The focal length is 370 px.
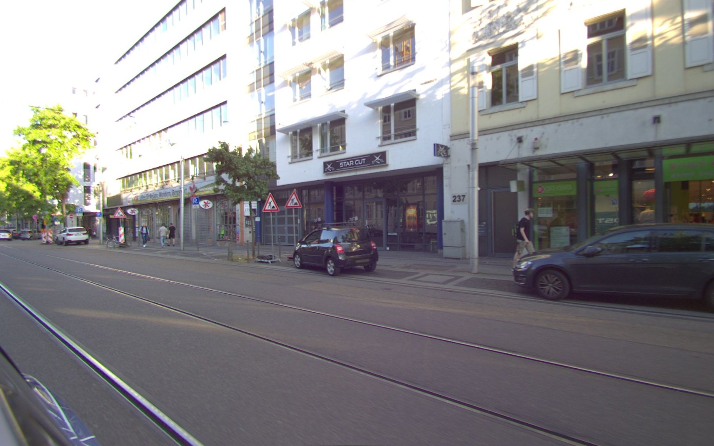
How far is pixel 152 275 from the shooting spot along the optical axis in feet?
38.8

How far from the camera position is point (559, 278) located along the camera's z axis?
293 inches

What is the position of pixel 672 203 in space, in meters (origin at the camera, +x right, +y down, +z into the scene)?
(9.87, -0.55, 11.41)

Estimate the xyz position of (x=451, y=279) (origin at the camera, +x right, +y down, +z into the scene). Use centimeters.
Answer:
(273, 154, 1011)

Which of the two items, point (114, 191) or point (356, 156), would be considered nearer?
point (356, 156)

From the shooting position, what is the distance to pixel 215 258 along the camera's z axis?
18530 millimetres

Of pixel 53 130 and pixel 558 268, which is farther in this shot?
pixel 53 130

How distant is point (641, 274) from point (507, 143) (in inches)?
281

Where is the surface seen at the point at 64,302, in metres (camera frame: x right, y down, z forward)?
(-5.87, 1.60, 7.58)

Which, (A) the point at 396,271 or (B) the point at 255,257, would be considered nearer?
(A) the point at 396,271

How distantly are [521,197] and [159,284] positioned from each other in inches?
449

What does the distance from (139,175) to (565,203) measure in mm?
36665

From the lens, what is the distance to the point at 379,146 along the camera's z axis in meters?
16.6

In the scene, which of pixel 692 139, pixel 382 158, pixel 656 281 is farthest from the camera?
pixel 382 158

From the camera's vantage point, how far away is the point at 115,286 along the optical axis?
9.69m

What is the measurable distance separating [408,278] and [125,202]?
37.6m

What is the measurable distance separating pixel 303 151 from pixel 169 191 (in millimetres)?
14911

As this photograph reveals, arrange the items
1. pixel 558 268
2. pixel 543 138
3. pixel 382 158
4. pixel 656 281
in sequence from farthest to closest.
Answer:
pixel 382 158 → pixel 543 138 → pixel 558 268 → pixel 656 281

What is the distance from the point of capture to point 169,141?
3166cm

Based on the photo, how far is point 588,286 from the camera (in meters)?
7.14

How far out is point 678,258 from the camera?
20.8 feet

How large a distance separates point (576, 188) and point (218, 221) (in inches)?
906

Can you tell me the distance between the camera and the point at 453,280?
390 inches
